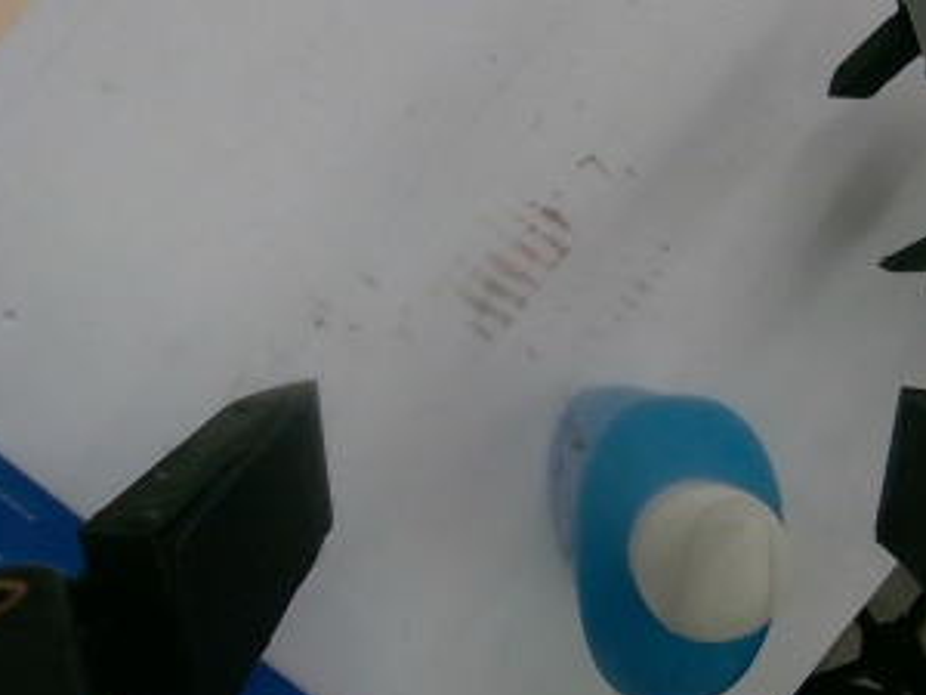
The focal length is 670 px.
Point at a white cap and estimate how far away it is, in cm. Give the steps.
Pixel: (708, 545)
Opposite edges: (708, 483), (708, 640)
Apparent span = 640 - 483 = 157 px
Actual span ≈ 3.2 cm
Distance from the camera = focal length × actual span / apparent span = 670 × 3.2 / 157 = 13.7 cm
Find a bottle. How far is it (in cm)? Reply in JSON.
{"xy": [668, 511], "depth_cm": 13.9}
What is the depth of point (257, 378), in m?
0.32
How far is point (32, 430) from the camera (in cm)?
32.1
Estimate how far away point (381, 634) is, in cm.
32.2
